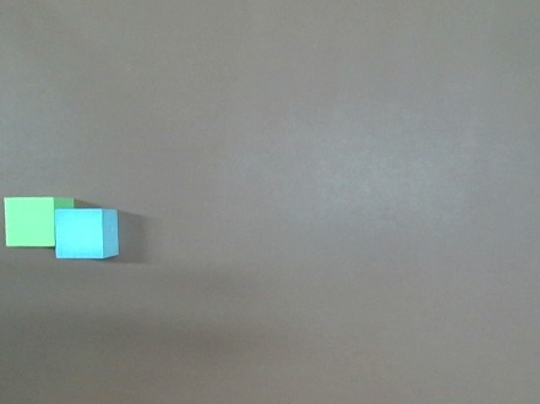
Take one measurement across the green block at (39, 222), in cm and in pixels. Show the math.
Actual size ≈ 6.0 cm
Opposite edges: (39, 197), (39, 246)
Size in pixels = 246 − 197 = 49 px
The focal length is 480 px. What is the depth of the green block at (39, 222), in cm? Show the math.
Depth = focal length × actual size ÷ size in pixels = 480 × 6.0 ÷ 49 = 58.8 cm
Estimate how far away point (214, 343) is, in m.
0.66
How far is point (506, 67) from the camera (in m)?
0.62
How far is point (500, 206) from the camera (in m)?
0.64
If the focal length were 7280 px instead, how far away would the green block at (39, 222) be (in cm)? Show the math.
Depth = focal length × actual size ÷ size in pixels = 7280 × 6.0 ÷ 49 = 891.4 cm
